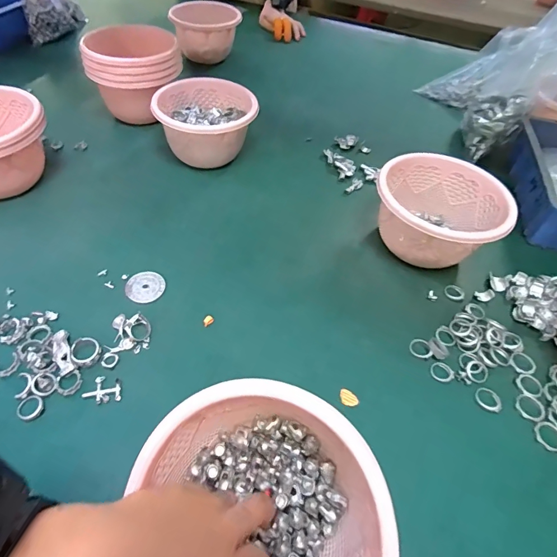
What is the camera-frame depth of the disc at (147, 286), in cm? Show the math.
Edges: (124, 287), (165, 287)
Real span parallel to the image plane ≈ 4.7 cm
Span in pixels = 165 − 124 = 41 px
Focal length ≈ 380 px
Distance = focal length × real span / span in pixels = 380 × 4.7 / 41 = 43.6 cm
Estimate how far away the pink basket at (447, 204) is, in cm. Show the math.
Edges: (378, 212), (518, 212)
Real span parallel to the image plane ≈ 17.3 cm
Span in pixels = 518 − 378 = 140 px
Distance = focal length × real span / span in pixels = 380 × 17.3 / 140 = 47.0 cm
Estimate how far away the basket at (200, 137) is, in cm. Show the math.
Edges: (151, 110), (259, 110)
Real span parallel to the image plane ≈ 16.8 cm
Span in pixels = 259 − 151 = 108 px
Distance = focal length × real span / span in pixels = 380 × 16.8 / 108 = 59.1 cm
